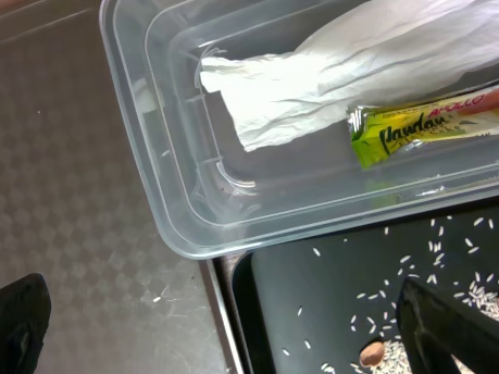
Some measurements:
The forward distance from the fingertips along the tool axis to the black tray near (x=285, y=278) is 13.6 centimeters.
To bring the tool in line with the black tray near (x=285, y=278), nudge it right.
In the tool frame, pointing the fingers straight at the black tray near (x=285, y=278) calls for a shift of 4.9 centimeters to the right and 10.6 centimeters down.
